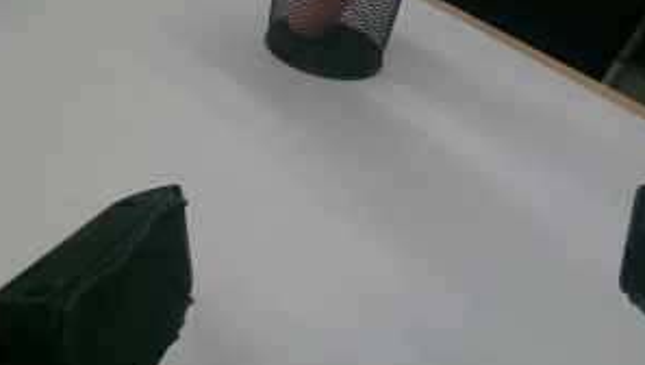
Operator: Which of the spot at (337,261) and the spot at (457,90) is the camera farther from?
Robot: spot at (457,90)
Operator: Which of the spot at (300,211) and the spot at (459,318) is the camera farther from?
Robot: spot at (300,211)
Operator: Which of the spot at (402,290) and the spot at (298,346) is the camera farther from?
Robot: spot at (402,290)
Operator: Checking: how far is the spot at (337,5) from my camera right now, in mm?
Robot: 277
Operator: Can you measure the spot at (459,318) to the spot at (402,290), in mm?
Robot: 24
